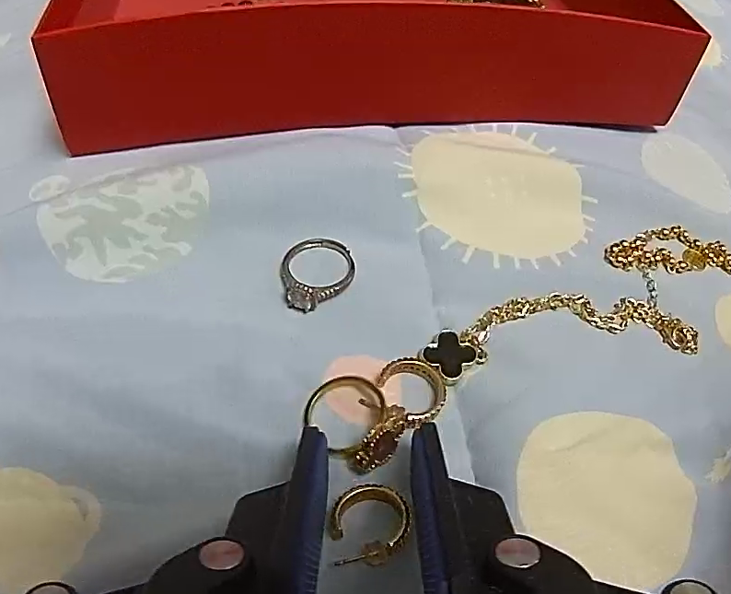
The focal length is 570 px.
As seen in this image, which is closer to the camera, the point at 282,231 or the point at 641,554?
the point at 641,554

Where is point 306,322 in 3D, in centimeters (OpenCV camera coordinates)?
(-1.5, 0.7, 14.7)

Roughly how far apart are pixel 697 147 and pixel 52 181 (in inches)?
10.23

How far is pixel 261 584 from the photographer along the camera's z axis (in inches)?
2.89

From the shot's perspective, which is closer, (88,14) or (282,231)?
(282,231)

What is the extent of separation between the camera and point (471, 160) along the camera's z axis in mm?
184

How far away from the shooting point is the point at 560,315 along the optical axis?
6.23 inches

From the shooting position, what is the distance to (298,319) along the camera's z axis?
148 millimetres

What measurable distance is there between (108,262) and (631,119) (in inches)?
7.95

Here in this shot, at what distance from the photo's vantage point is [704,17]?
0.326 meters

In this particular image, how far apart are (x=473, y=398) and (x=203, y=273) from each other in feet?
0.259

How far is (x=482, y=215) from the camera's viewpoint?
0.175 meters

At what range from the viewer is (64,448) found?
0.390ft

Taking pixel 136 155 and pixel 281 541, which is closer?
pixel 281 541

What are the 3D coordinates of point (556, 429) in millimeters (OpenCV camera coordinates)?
(49, 34, 137)

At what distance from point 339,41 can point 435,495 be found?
13.1cm

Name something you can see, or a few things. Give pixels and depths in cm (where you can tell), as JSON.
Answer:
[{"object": "red tray", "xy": [371, 74], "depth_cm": 17.4}, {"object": "black clover", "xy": [452, 355], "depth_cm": 14.6}, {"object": "gold hoop earring", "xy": [371, 520]}, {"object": "silver ring", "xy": [316, 276]}]

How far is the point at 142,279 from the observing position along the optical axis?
14.8cm
